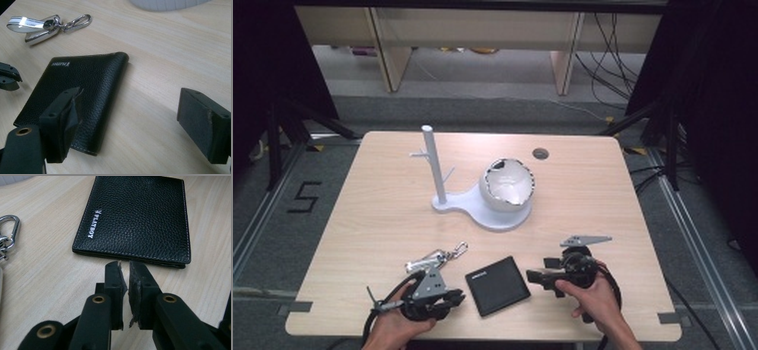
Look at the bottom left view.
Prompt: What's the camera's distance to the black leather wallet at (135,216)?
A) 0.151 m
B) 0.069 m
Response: A

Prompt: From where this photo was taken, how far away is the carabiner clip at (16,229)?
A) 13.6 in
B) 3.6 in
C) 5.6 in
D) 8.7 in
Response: C

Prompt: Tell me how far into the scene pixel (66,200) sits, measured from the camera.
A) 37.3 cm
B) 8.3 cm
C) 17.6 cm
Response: C

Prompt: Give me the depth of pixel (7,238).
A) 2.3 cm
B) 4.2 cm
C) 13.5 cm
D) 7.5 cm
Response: C

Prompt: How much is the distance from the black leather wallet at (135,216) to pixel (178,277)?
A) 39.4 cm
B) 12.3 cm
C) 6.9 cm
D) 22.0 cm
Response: C

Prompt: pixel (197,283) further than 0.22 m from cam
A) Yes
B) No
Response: B

